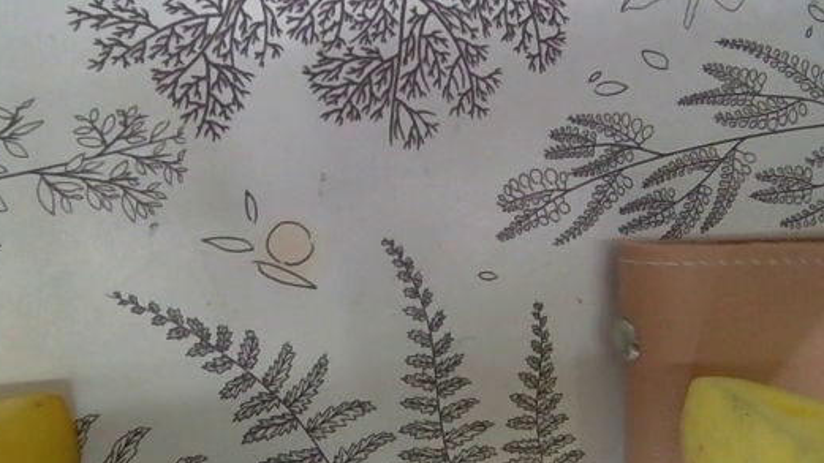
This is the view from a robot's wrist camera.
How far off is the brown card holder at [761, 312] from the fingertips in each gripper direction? 6.7 cm right, 0.7 cm up and 1.6 cm forward, gripper frame.
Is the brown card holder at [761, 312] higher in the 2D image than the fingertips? Yes.
